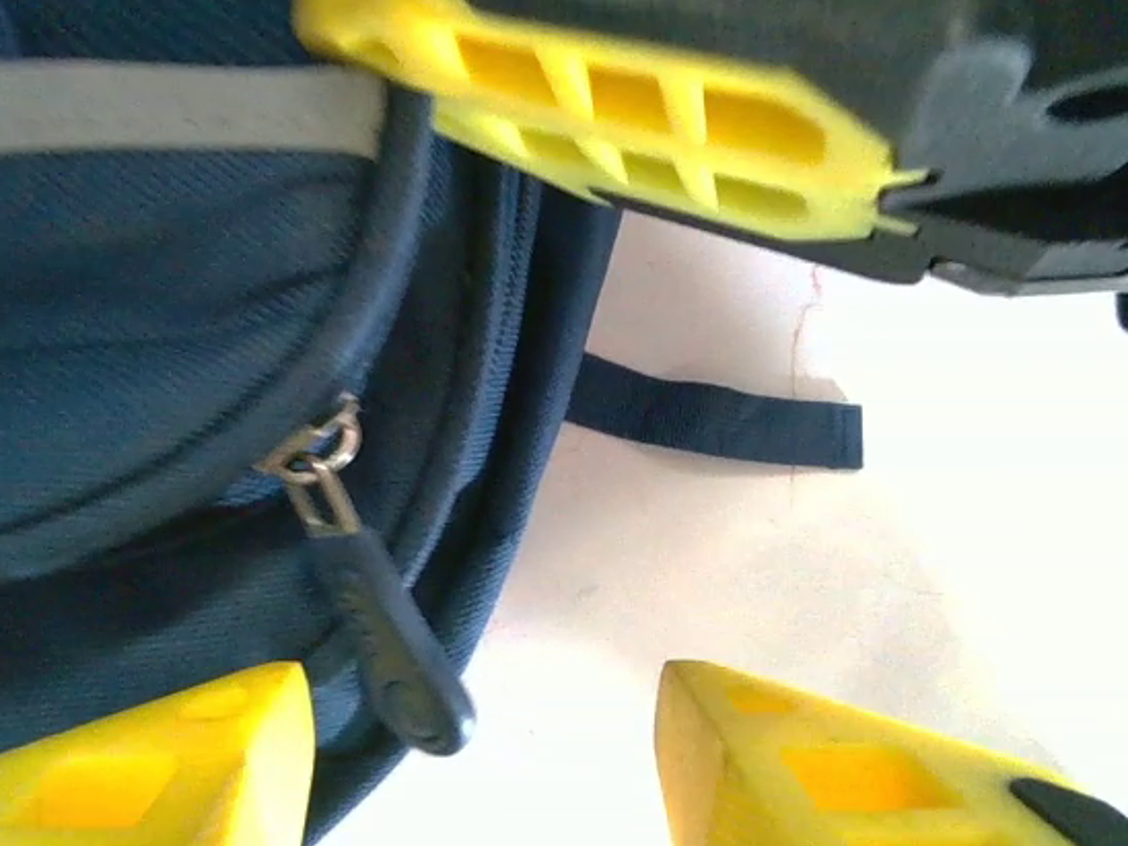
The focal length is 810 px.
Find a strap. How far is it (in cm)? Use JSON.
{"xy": [705, 418], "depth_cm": 27.8}
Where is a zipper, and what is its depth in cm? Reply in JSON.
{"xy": [416, 692], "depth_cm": 9.1}
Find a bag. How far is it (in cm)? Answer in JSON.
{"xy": [132, 250], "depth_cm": 8.6}
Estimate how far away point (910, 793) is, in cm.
6.6
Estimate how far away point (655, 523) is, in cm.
26.7
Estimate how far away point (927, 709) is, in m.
0.298
